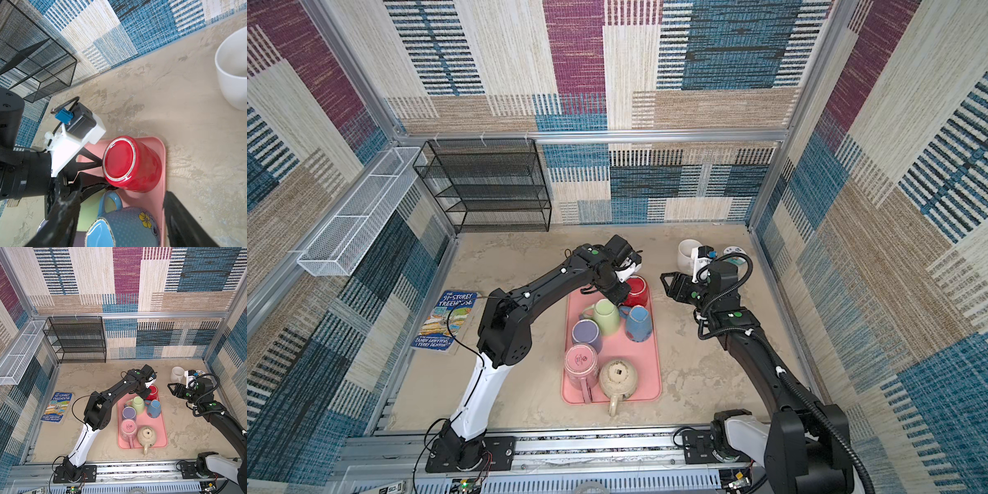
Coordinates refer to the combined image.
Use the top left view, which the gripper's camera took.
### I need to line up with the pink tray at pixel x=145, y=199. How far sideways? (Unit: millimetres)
right 47 mm

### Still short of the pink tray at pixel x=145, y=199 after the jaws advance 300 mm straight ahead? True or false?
false

